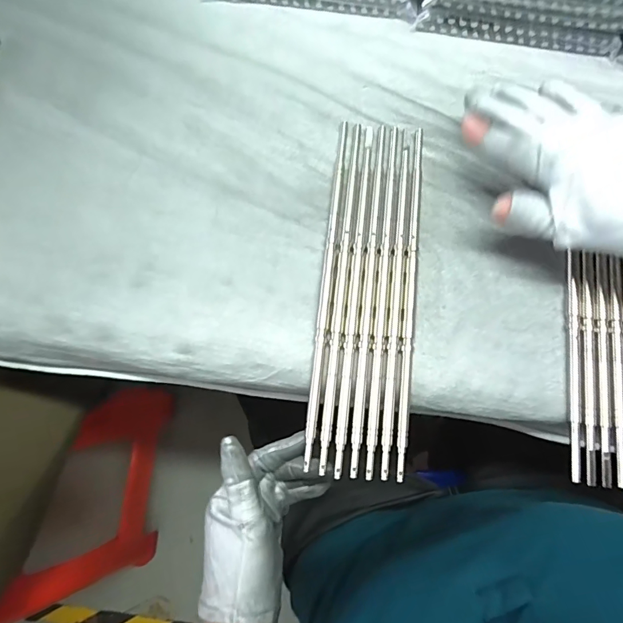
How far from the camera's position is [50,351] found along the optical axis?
1.036 feet

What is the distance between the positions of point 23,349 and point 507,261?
1.190 ft

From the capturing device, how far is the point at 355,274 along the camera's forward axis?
0.31 meters

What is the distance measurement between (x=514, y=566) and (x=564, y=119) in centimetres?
27.1

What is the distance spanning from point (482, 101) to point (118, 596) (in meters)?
1.17

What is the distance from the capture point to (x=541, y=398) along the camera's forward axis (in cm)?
28.5

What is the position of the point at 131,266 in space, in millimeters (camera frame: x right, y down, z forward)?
(-131, -33, 317)

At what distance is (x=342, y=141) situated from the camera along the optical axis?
0.34 meters

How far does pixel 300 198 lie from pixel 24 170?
0.703 ft

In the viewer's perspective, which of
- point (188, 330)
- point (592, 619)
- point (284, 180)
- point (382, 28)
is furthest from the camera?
point (382, 28)

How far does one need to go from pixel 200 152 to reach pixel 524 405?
12.04 inches

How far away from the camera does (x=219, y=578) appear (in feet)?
0.91

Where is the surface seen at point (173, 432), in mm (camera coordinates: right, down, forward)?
(-330, 291, 1034)

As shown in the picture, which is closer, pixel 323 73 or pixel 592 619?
pixel 592 619

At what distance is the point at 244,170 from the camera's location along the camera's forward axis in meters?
0.34

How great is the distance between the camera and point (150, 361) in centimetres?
30.2

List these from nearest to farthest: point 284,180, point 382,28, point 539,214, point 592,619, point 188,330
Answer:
point 592,619 → point 539,214 → point 188,330 → point 284,180 → point 382,28

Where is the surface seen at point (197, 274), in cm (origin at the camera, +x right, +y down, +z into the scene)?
(-8.3, -2.7, 31.5)

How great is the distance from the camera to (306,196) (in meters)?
0.33

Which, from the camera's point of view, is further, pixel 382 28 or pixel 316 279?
pixel 382 28

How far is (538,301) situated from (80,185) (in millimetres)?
355

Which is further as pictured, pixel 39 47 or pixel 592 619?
pixel 39 47

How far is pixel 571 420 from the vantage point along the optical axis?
0.28 metres
